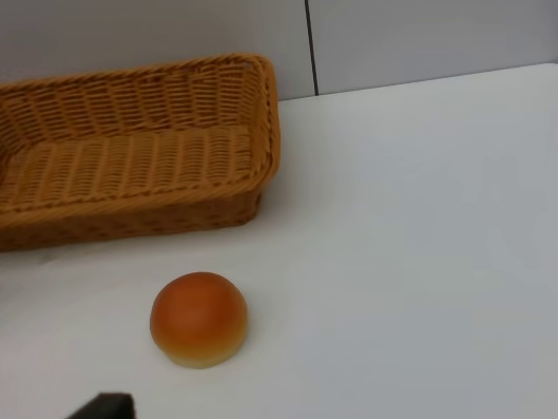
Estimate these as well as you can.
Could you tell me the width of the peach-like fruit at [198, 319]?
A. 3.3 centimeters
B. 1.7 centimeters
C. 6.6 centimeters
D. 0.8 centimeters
C. 6.6 centimeters

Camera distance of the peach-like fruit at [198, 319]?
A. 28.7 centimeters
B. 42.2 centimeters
B. 42.2 centimeters

